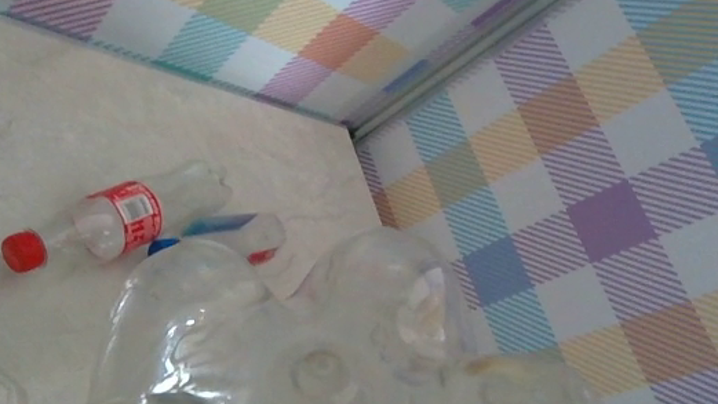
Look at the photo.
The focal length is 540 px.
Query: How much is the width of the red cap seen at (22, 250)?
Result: 0.031 m
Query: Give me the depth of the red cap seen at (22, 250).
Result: 0.400 m
